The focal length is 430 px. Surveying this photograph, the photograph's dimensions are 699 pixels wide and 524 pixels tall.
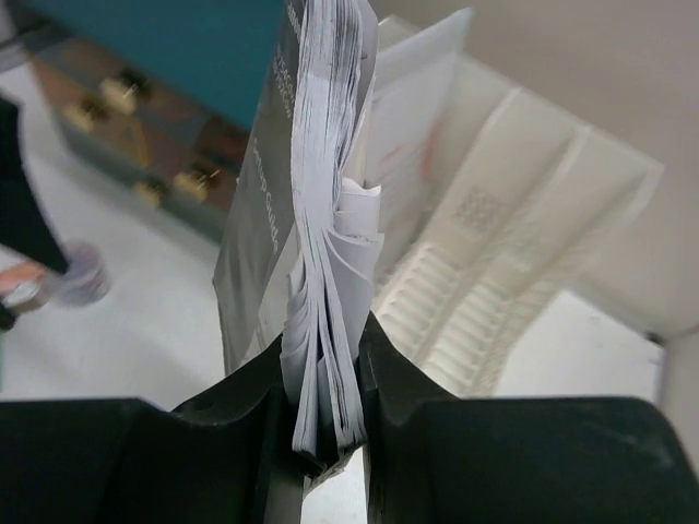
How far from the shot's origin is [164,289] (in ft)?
1.764

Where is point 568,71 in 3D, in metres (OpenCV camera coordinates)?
(0.250, -0.223, 0.492)

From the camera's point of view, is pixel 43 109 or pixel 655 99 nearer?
pixel 655 99

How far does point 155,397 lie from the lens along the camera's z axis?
1.536ft

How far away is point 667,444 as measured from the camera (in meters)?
0.032

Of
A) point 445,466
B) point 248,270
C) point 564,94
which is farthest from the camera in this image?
point 564,94

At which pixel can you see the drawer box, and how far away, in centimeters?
[164, 66], 41.0 centimeters

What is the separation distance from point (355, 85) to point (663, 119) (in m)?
0.515

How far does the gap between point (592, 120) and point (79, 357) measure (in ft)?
2.146

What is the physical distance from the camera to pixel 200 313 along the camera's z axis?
0.531 meters

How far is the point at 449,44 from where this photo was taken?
1.366 feet

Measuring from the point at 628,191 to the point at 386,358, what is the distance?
45.4 centimetres

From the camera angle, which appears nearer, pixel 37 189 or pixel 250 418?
pixel 250 418

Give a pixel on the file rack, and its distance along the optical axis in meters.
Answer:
[513,229], 0.552 meters

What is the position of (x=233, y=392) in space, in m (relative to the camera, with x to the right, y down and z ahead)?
(-0.022, 0.024, 0.080)

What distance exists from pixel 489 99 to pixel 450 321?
28.7 cm

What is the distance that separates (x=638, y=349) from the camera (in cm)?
64.2

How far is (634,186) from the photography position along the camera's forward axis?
0.439 m

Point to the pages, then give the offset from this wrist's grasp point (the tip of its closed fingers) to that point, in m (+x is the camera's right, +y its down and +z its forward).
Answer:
(322, 197), offset (-0.001, -0.035, -0.051)

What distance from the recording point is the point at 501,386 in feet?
1.841
